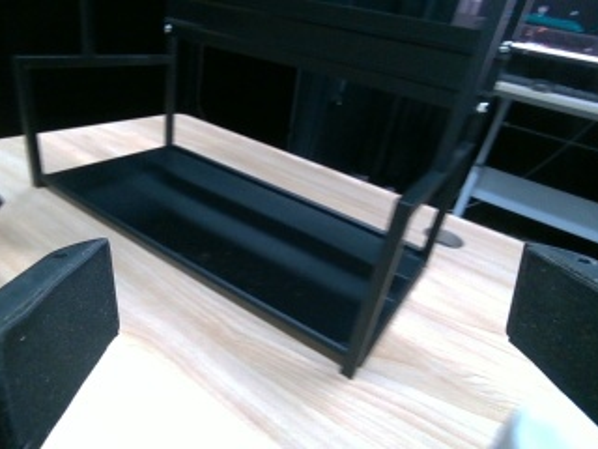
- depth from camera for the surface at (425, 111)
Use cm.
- 206 cm
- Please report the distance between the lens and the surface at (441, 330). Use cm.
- 35 cm
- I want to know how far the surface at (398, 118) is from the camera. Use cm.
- 216 cm
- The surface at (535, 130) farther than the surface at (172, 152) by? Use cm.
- 111 cm
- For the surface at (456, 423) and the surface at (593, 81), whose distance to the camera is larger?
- the surface at (593, 81)
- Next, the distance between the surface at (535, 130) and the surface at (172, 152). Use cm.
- 160 cm
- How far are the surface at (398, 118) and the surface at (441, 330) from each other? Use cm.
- 196 cm
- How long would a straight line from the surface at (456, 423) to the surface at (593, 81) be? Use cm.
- 175 cm
